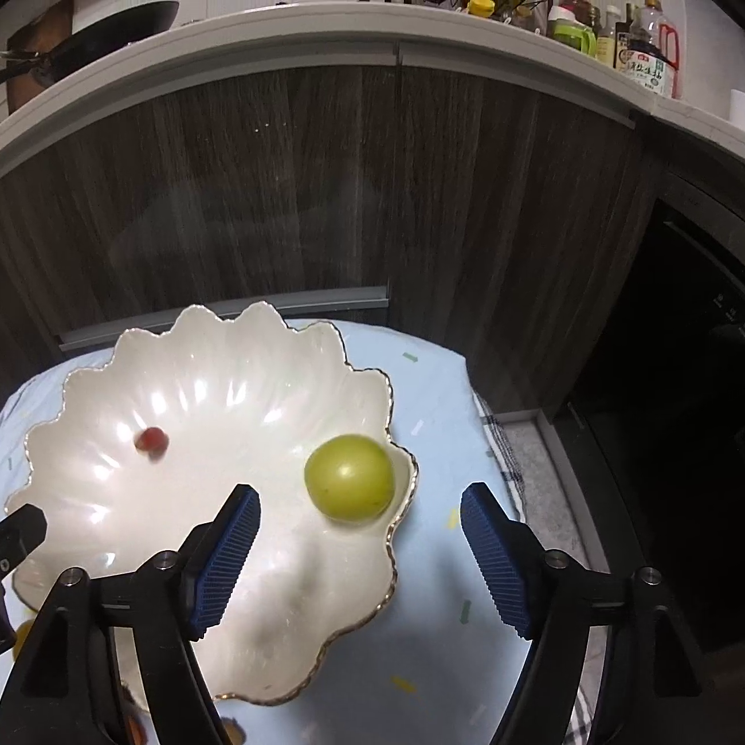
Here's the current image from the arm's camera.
width (the green fruit seen at 349,477): 4.8 centimeters
nearest to cam (the green fruit seen at 349,477|the small red fruit seen at 152,440): the green fruit
true distance the small red fruit seen at 152,440 to the green fruit seen at 349,477: 17.3 centimeters
